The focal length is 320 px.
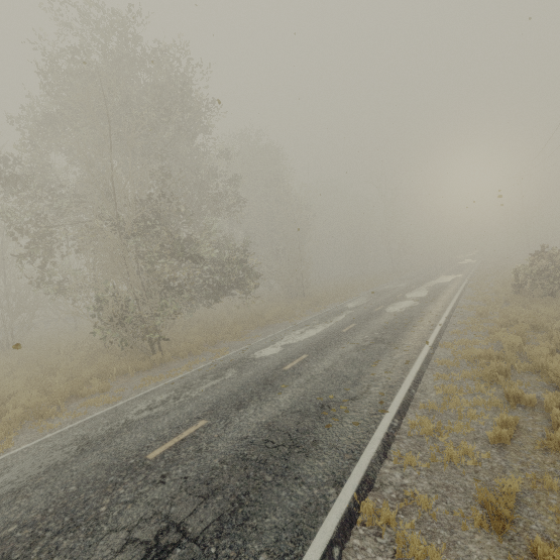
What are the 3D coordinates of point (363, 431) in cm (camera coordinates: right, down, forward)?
(163, 296, 656)

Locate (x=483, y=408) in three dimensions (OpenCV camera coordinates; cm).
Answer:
(440, 276, 728)

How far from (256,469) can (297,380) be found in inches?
151

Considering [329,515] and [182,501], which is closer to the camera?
[329,515]

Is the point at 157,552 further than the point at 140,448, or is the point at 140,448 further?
the point at 140,448

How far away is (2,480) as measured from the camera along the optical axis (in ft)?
20.2

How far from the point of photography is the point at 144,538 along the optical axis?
4.41 m

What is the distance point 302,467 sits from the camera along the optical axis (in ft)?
18.3

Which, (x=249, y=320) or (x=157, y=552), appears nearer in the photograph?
(x=157, y=552)

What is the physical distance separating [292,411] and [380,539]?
3417 millimetres

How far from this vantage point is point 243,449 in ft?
20.4

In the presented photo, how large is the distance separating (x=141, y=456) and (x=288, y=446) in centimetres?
283

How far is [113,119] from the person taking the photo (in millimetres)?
15001

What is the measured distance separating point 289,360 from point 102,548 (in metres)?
7.48

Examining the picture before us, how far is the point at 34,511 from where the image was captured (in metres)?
5.14

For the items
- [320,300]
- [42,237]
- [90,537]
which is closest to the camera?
[90,537]

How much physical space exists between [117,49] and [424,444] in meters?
19.5

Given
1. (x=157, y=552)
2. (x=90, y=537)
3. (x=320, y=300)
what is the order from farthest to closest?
(x=320, y=300) → (x=90, y=537) → (x=157, y=552)

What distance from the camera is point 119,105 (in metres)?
14.9

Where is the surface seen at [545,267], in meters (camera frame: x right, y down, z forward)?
(13.46, -0.65, 16.78)

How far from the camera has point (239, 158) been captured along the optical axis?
31186 mm
